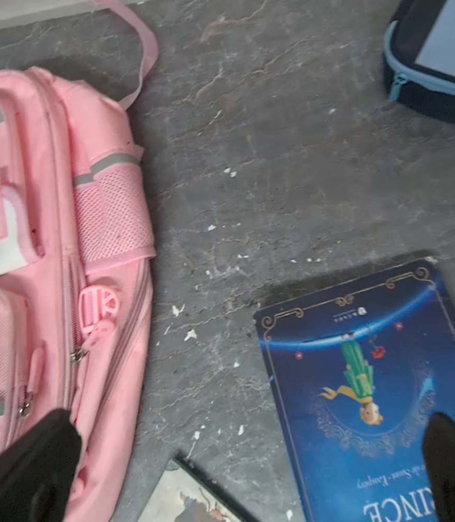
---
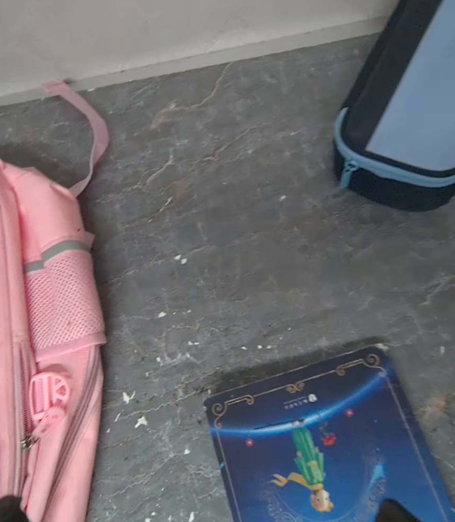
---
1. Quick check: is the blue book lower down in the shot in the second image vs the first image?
Yes
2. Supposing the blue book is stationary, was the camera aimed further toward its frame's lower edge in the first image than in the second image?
Yes
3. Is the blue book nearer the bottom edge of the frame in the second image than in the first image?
Yes
